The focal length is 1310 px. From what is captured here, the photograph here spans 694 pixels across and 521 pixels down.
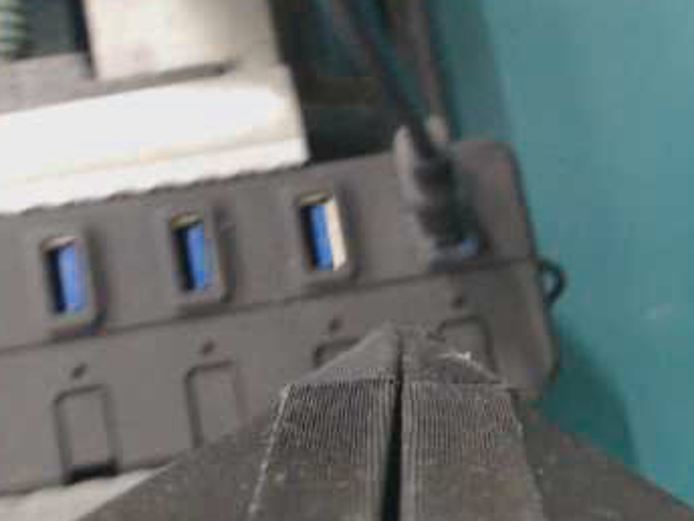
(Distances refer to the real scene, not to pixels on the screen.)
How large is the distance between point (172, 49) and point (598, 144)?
0.297 feet

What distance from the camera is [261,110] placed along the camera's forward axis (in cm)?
22.1

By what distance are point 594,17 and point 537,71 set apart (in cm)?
1.8

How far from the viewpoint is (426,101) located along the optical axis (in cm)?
26.8

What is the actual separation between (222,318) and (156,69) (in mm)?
62

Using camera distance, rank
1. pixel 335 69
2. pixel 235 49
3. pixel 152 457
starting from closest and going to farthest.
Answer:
pixel 152 457 → pixel 235 49 → pixel 335 69

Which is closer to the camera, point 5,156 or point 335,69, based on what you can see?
point 5,156

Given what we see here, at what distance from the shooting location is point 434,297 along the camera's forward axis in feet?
0.697

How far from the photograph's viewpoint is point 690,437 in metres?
0.260

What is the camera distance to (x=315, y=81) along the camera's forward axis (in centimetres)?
27.0

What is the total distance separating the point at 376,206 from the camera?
0.711ft

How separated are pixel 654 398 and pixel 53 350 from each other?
0.399 feet

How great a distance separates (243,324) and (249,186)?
0.077ft

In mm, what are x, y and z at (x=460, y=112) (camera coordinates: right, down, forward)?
(24, -31, 279)

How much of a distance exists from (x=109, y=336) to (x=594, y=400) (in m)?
0.103

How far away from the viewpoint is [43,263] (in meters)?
0.214

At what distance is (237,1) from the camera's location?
0.836 ft

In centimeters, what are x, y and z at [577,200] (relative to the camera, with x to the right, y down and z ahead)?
(4.8, -1.3, 27.3)

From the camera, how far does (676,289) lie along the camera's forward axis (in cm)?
26.8

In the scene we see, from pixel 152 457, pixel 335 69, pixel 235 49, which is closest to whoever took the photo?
pixel 152 457

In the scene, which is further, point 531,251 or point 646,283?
point 646,283

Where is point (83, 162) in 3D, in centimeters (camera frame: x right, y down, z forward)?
(-4.3, -1.6, 22.0)

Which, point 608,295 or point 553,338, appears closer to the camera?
point 553,338
